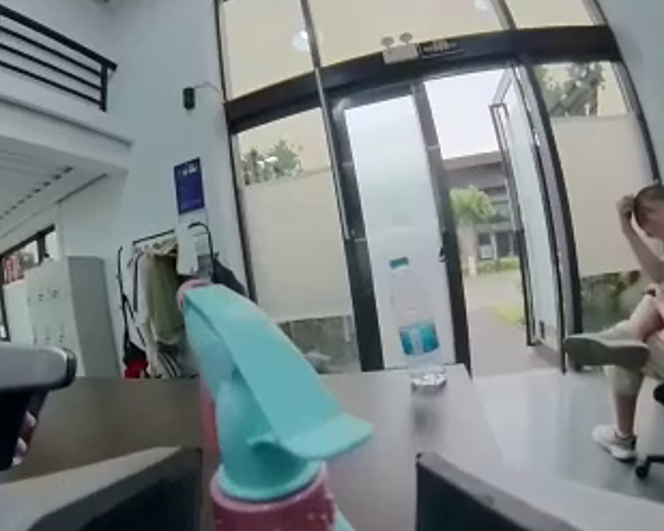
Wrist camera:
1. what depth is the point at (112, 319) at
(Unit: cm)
Depth: 283.9 cm.
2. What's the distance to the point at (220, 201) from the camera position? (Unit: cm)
257.2 cm.
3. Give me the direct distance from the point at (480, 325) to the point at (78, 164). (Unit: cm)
That's roughly 380.5 cm.
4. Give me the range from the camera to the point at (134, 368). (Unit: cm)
Roughly 234.9 cm.
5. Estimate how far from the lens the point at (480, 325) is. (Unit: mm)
Roughly 2658 mm from the viewpoint.
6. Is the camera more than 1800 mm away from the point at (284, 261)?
yes
